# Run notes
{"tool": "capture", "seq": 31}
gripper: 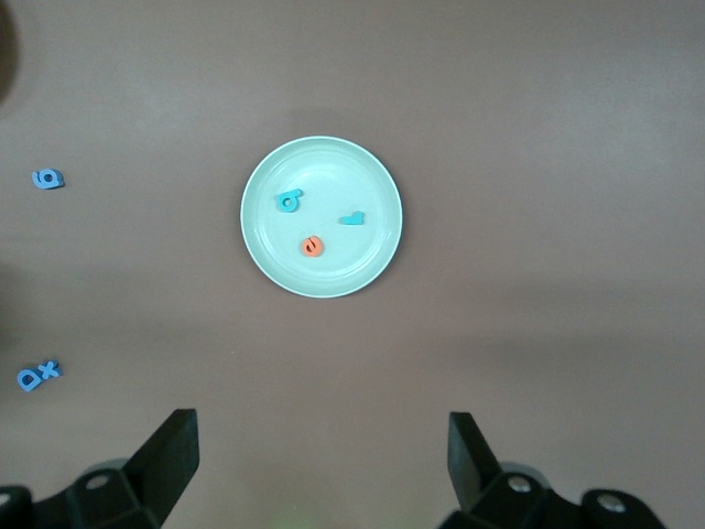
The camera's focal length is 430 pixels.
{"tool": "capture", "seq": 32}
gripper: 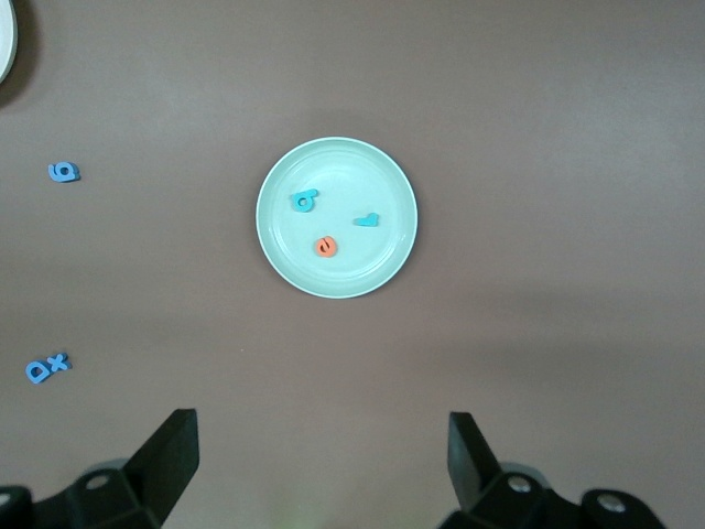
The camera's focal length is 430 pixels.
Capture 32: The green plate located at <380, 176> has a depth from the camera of 21 inches.
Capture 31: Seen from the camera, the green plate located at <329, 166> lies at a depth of 21 inches.
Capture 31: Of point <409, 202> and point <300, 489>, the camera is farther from point <300, 489>.
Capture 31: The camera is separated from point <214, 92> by 21 inches.
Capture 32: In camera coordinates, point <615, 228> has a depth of 21 inches.
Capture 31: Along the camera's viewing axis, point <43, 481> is 25 inches out.
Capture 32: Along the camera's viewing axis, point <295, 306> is 23 inches out.
